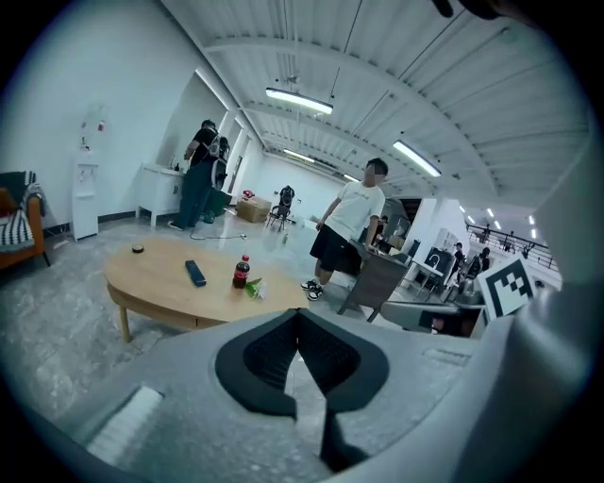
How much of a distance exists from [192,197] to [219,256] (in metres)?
1.53

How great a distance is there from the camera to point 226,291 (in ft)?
1.85

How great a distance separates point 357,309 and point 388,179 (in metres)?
4.62

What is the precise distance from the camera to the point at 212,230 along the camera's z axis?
226.0 centimetres

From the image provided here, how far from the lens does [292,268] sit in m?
2.12

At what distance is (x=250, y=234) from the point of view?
285.8 centimetres

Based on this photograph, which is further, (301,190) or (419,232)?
(301,190)

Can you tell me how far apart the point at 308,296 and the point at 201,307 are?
127.3 cm

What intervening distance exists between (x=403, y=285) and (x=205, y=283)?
4352 millimetres

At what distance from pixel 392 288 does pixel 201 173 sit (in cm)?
275.0

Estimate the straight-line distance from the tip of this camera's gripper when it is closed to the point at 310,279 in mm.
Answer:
1937

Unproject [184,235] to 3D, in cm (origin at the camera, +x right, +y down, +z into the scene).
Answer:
(-161.2, -6.5, 167.0)

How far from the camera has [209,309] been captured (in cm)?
44.0

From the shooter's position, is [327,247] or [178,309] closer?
[178,309]

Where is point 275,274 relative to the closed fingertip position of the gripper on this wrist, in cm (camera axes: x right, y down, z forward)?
(-16.2, 16.2, 74.4)

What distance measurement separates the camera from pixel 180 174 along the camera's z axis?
5.427 ft

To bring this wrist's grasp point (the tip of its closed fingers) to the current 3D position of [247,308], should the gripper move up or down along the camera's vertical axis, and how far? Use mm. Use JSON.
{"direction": "down", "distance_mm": 224}

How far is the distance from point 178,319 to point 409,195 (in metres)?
5.95

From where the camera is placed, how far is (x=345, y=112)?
2173mm

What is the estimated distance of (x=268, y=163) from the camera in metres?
4.99

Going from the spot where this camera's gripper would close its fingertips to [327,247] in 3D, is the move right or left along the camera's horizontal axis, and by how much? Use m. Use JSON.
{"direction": "right", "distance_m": 0.278}

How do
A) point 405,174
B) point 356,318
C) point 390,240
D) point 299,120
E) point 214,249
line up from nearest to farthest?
point 356,318
point 214,249
point 299,120
point 405,174
point 390,240

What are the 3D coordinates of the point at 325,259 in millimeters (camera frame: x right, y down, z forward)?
(267, 213, 1496)

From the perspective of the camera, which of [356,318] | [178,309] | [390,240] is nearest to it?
[178,309]

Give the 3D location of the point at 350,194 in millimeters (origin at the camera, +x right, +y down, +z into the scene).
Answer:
(523, -470, 1393)

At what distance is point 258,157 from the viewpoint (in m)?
5.07

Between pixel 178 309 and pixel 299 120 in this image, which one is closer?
pixel 178 309
